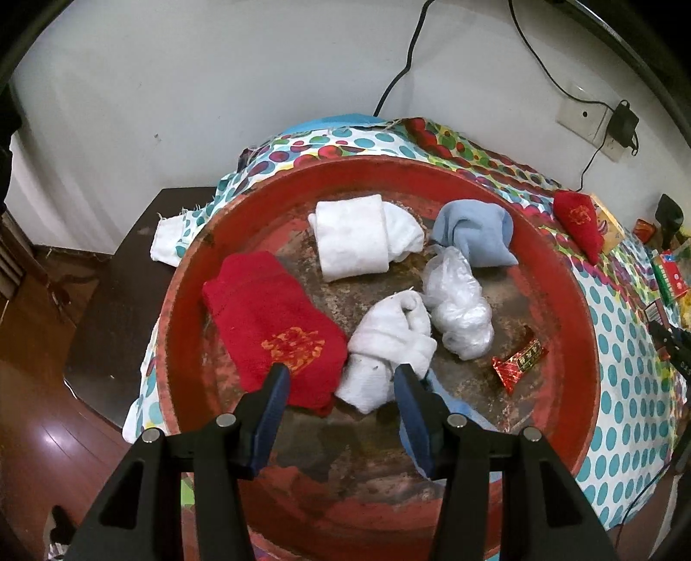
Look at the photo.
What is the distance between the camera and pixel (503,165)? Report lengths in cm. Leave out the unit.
32.5

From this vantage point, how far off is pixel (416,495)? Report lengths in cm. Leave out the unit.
12.4

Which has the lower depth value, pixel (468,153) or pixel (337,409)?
pixel (337,409)

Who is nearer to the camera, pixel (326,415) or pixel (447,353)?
pixel (326,415)

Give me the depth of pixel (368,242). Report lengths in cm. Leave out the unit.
17.7

